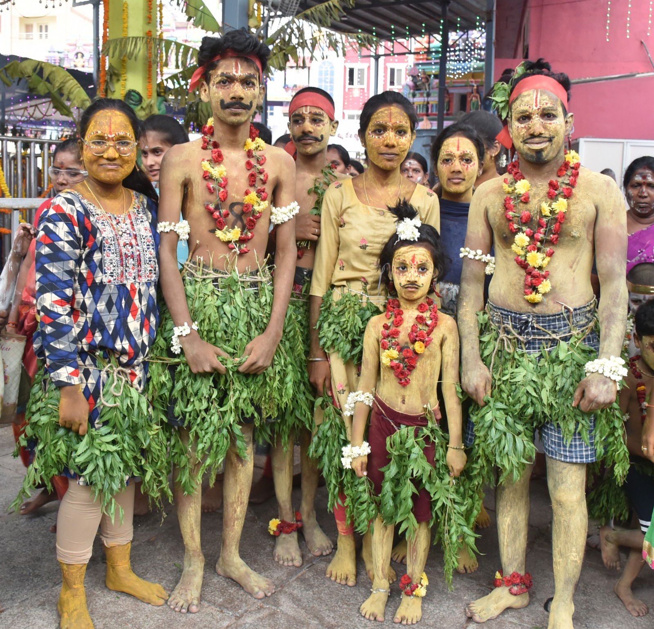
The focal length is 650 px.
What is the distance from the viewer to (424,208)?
344 centimetres

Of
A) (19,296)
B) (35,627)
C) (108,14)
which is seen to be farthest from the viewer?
(108,14)

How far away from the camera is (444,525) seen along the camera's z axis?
3066 mm

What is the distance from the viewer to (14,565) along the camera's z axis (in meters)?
3.42

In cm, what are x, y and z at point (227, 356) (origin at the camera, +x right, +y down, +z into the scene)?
(-47, 20, 312)

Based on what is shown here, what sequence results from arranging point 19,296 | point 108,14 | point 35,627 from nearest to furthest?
1. point 35,627
2. point 19,296
3. point 108,14

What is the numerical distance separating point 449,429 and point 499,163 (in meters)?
2.19

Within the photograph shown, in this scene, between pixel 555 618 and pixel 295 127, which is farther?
pixel 295 127

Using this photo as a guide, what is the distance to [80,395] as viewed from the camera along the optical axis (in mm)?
2787

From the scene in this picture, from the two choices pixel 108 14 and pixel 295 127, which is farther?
pixel 108 14

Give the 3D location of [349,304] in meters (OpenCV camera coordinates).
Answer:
(0.12, -0.05, 3.34)

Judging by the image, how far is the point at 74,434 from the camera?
2.84m

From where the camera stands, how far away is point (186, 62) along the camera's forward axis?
7039 millimetres

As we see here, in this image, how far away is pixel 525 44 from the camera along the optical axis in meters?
12.8

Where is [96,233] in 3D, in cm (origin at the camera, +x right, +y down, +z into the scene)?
(-102, -36, 289)

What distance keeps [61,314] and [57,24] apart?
4683 centimetres

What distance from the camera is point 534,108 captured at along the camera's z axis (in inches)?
115

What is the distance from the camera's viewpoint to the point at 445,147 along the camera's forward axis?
11.9 feet

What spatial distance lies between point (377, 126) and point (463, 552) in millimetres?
2321

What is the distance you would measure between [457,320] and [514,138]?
35.4 inches

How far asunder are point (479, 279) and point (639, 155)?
8.09 metres

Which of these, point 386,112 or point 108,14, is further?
point 108,14

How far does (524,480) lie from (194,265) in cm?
194
